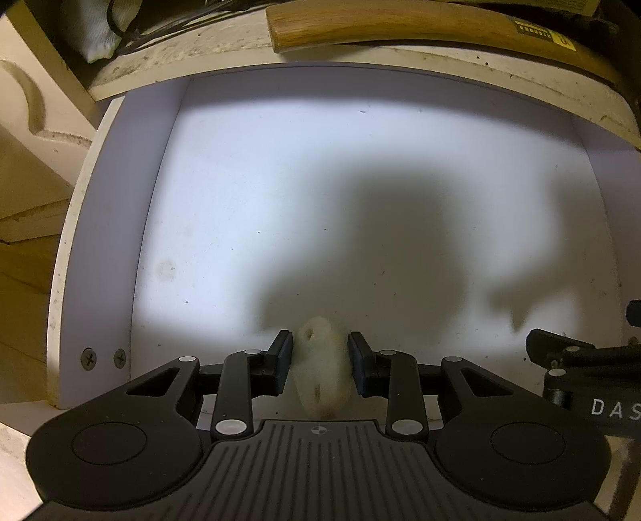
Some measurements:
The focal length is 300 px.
<question>How much distance separates the camera from the open white drawer at <104, 249> in centimetres? Format: JSON</question>
<answer>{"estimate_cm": 14.6}</answer>
<question>How much distance separates the camera from the spot at pixel <345, 153> in centimetres? Format: JSON</question>
<answer>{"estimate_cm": 20.1}</answer>
<question>How much distance separates the camera from the spot at pixel <523, 150> in centimetres? Format: JSON</question>
<answer>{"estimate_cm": 20.2}</answer>
<question>How much distance separates the camera from the spot at pixel <345, 105> in centimetres? Format: JSON</question>
<answer>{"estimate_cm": 21.3}</answer>
<question>How much distance separates the camera from the spot at pixel <561, 301> in centimetres? Format: JSON</question>
<answer>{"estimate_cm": 17.1}</answer>
<question>How much distance separates the camera from the spot at pixel <191, 246> in centimetres? Format: JSON</question>
<answer>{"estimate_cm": 18.8}</answer>
